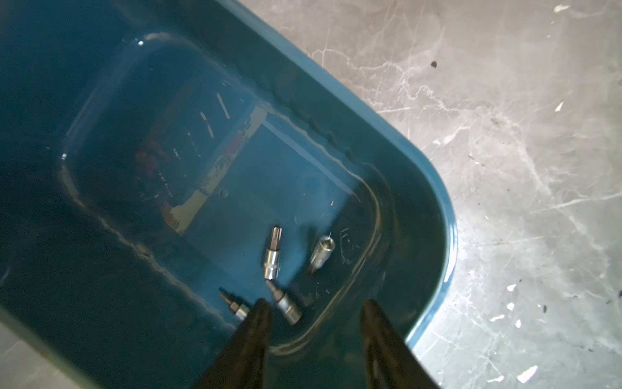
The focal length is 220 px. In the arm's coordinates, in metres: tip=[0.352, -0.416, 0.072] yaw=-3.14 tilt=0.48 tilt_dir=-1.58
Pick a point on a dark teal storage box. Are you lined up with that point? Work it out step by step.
Dark teal storage box: pixel (182, 136)
Going straight down, the gripper lands at: (312, 264)
Gap right in the picture ~ -0.094 m
Gap up in the picture ~ 0.086 m
Picture right, in the arm's axes = (cos(yaw), sin(yaw)) = (cos(-3.14), sin(-3.14)) = (-1.000, -0.002)
Picture up, in the arm's axes = (-sin(yaw), cos(yaw)) = (0.002, -1.000)
Move = gap right * picture right + gap up * picture up = -0.094 * (-1.000, -0.002) + 0.086 * (0.002, -1.000) = (0.094, -0.086) m
Target = tip + move = (0.352, -0.416) + (0.094, -0.086) = (0.446, -0.502) m
Distance to move = sqrt(0.094**2 + (-0.086)**2) = 0.127 m
Lined up (within 0.02 m)? 0.127 >= 0.02, so no
